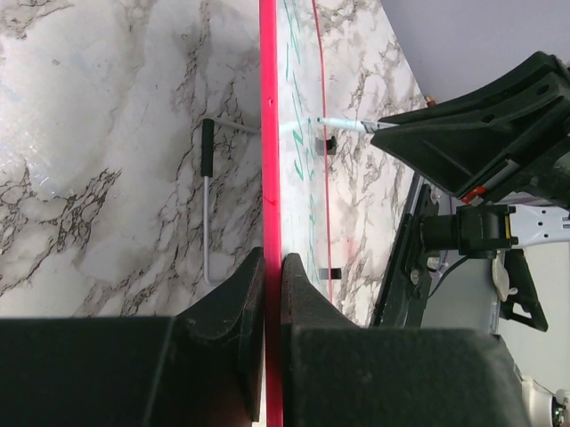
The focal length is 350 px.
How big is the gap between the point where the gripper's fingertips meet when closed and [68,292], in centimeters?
16.2

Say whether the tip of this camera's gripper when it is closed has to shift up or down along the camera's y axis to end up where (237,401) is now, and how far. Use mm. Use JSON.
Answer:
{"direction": "down", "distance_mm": 16}

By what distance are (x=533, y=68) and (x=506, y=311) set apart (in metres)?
1.04

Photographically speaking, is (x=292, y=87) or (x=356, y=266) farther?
(x=356, y=266)

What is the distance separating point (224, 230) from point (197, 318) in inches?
9.80

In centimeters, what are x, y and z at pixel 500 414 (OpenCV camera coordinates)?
(1.9, 1.7, 3.0)

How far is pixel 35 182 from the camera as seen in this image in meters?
0.22

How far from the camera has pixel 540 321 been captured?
1068mm

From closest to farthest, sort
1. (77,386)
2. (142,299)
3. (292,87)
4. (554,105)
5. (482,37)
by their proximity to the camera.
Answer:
(77,386), (292,87), (554,105), (142,299), (482,37)

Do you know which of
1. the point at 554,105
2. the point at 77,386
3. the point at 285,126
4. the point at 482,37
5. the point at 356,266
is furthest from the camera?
the point at 482,37

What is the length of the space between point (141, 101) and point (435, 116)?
23.0cm

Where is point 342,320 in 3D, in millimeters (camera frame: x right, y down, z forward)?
(12, 23, 78)

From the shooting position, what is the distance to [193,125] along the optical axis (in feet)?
1.01

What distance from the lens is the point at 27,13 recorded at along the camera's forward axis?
0.736 feet

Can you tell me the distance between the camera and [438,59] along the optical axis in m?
0.68

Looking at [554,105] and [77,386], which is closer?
[77,386]

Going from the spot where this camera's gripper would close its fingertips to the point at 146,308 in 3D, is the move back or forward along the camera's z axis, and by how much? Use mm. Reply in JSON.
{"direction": "forward", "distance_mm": 116}

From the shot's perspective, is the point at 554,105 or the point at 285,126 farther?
the point at 554,105

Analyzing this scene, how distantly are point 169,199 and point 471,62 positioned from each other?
652 millimetres

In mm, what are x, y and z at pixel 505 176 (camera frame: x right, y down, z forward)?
(157, -30, 248)

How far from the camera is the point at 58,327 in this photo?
0.03 m

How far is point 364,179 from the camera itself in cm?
51.6

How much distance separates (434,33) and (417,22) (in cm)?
3.8

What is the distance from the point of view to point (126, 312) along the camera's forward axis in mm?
254

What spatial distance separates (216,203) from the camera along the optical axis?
32.0cm

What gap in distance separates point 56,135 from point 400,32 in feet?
2.11

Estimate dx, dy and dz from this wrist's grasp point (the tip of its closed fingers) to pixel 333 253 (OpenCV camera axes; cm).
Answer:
(6.5, 2.6, 29.5)
